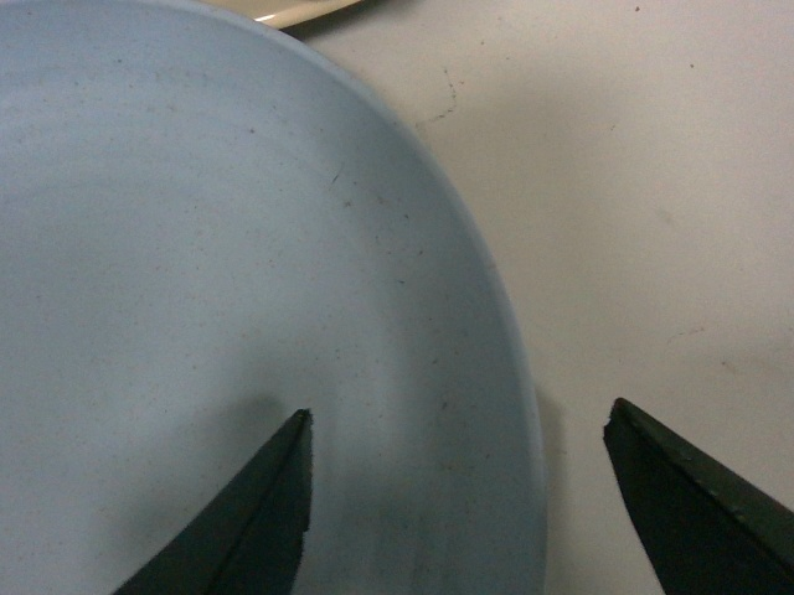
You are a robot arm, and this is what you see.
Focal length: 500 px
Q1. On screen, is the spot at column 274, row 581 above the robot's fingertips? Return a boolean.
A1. False.

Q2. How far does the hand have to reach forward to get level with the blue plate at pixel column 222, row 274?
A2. Approximately 0.033 metres.

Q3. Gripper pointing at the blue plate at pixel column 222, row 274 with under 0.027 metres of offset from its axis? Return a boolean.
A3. False

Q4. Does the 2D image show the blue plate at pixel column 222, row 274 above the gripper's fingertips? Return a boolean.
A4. True.

